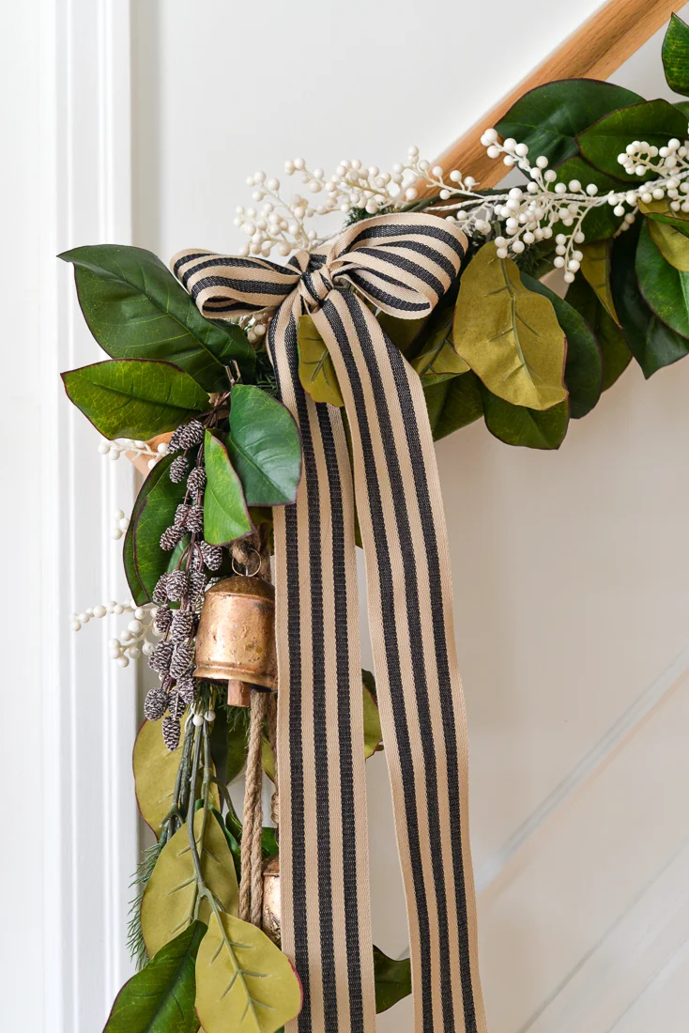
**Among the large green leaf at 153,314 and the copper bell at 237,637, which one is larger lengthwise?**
the large green leaf

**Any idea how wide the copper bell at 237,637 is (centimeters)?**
4.9 centimeters

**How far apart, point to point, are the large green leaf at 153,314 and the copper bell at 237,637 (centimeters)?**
22.8 centimeters

